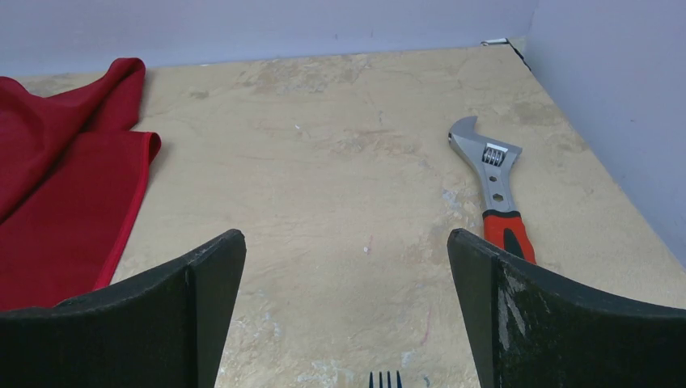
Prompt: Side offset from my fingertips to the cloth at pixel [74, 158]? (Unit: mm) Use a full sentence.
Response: Compared with the fingertips, the cloth at pixel [74, 158] sits off to the side by 262 millimeters left.

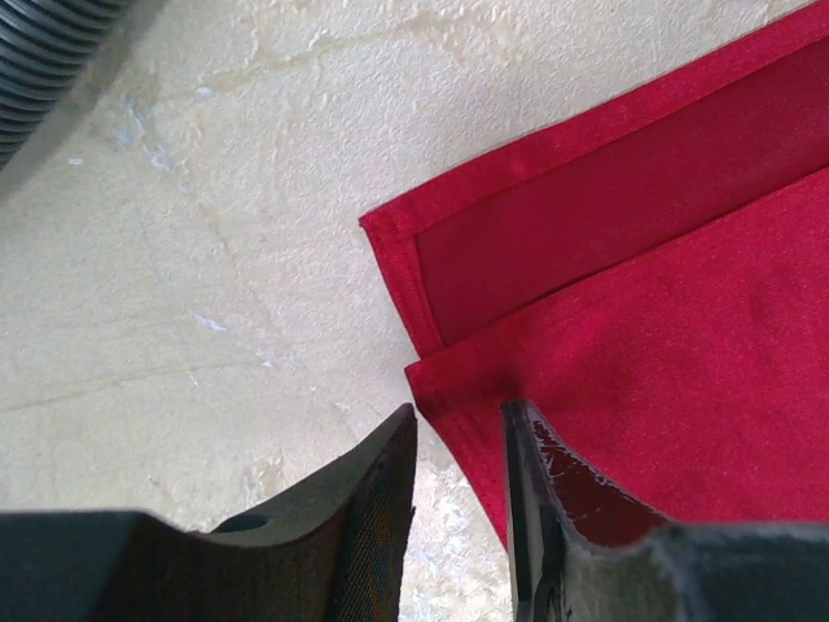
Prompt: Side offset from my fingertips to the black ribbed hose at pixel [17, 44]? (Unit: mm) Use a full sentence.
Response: Compared with the fingertips, the black ribbed hose at pixel [17, 44] sits off to the side by 89 millimeters left.

